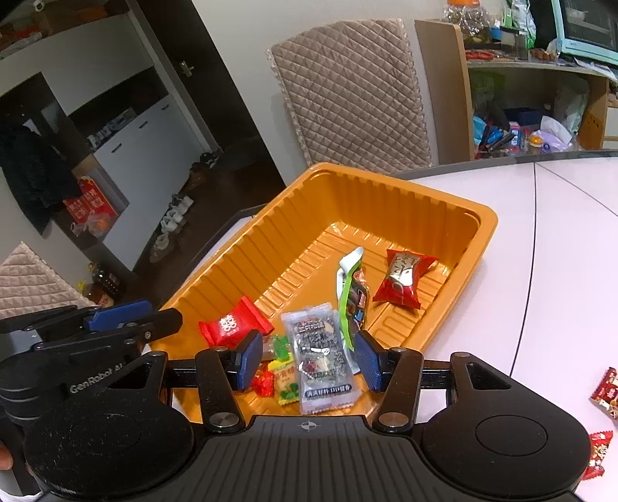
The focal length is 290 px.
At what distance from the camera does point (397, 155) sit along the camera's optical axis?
2.963 ft

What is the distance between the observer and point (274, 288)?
31.4 cm

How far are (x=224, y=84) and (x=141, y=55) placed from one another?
91.7 centimetres

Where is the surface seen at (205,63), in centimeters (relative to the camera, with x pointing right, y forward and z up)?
(-97.8, 208.6, 191.1)

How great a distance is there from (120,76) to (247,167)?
1.456 metres

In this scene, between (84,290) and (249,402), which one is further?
(84,290)

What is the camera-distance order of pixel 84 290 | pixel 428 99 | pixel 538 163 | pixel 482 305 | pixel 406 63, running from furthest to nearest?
pixel 84 290, pixel 428 99, pixel 406 63, pixel 538 163, pixel 482 305

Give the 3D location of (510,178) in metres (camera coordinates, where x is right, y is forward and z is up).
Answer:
(0.264, 0.300, 0.116)

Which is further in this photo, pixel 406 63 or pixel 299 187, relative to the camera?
pixel 406 63

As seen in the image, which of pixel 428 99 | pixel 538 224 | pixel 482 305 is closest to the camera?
pixel 482 305

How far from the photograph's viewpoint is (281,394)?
0.221m

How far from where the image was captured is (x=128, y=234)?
1.774m

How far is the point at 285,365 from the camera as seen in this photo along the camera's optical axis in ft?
0.774

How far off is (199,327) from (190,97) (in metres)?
2.965

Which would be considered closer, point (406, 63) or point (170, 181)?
point (406, 63)

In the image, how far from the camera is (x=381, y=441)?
0.050 m

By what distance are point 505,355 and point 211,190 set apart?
243.7cm

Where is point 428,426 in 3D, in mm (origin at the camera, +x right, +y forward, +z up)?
(26, 52, -35)

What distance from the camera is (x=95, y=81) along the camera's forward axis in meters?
1.376

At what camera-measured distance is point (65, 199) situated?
4.819 ft

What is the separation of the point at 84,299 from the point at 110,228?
1.284 m

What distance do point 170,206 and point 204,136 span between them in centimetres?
96.4

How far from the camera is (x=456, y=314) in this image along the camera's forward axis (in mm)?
226
